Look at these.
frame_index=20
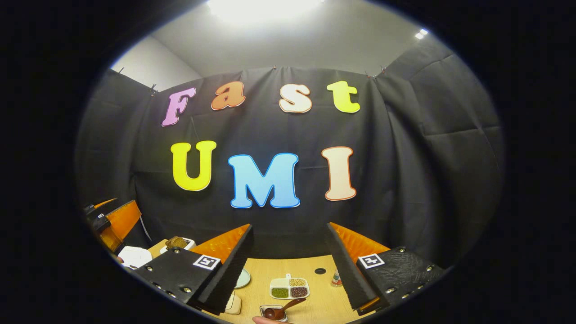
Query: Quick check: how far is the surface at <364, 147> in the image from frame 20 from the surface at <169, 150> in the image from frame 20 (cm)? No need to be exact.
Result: Approximately 112 centimeters
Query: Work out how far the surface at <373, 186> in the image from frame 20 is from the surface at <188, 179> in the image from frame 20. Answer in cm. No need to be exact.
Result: Approximately 97 centimeters
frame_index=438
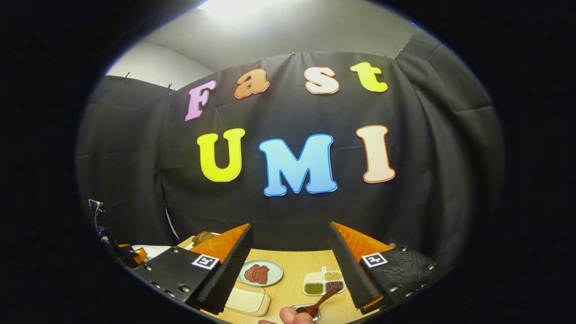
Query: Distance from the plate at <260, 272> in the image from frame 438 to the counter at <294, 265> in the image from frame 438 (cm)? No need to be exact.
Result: Approximately 16 centimeters
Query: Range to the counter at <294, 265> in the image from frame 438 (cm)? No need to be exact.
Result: Approximately 49 centimeters
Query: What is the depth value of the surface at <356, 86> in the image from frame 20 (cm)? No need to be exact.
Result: Approximately 77 centimeters
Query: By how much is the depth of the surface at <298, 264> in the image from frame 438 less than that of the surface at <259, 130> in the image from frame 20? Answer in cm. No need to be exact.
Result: 20 centimeters
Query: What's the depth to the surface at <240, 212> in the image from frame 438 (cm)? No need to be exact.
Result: Approximately 66 centimeters
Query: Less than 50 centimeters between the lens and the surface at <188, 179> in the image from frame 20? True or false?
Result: False
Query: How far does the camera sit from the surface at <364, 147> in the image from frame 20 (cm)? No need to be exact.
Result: Approximately 70 centimeters
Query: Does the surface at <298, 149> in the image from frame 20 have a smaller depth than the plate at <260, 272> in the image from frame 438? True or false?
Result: False
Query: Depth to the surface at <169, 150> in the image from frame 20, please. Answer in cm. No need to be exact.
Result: Approximately 65 centimeters
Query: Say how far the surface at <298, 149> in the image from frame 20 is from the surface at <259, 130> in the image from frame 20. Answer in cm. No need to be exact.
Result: Approximately 22 centimeters
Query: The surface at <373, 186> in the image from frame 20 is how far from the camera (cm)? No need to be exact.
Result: Approximately 64 centimeters
